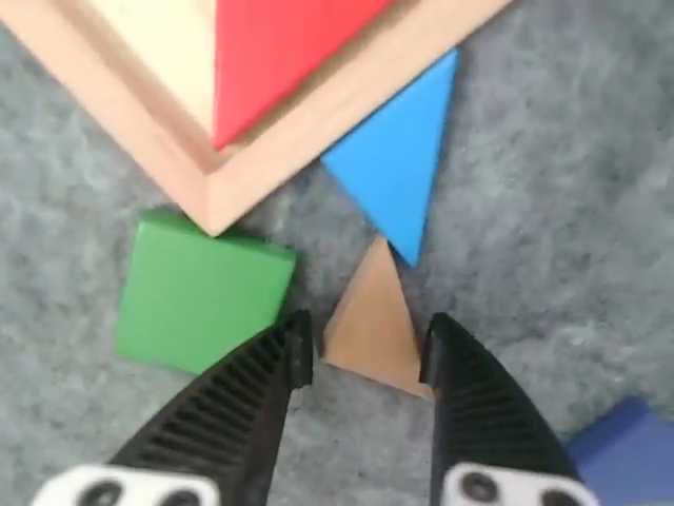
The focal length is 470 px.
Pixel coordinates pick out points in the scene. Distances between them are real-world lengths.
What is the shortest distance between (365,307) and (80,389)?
81 millimetres

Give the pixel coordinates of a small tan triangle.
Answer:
(374, 324)

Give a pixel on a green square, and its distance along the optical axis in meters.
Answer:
(204, 307), 0.114 meters

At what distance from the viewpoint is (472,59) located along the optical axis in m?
0.107

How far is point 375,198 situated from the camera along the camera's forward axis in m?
0.107

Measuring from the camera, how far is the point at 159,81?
101 millimetres

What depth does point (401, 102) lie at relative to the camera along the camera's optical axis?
9.9 cm

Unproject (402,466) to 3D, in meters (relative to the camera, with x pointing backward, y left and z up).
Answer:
(-0.144, -0.017, -0.064)

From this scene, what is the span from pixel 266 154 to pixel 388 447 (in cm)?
9.3

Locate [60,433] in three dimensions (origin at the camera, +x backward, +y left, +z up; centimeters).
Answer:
(-13.3, 8.0, -5.0)

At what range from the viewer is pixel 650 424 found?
5.27 inches

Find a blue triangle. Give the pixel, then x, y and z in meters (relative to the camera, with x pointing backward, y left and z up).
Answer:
[401, 168], at (-0.105, -0.012, 0.019)

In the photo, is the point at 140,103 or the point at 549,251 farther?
the point at 549,251

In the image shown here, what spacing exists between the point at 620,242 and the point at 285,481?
0.380 ft

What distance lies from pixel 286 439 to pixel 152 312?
0.054 m

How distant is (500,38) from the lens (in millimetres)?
106

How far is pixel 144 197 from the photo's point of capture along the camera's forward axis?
0.113 meters

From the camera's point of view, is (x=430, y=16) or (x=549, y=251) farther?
(x=549, y=251)

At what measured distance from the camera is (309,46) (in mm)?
93
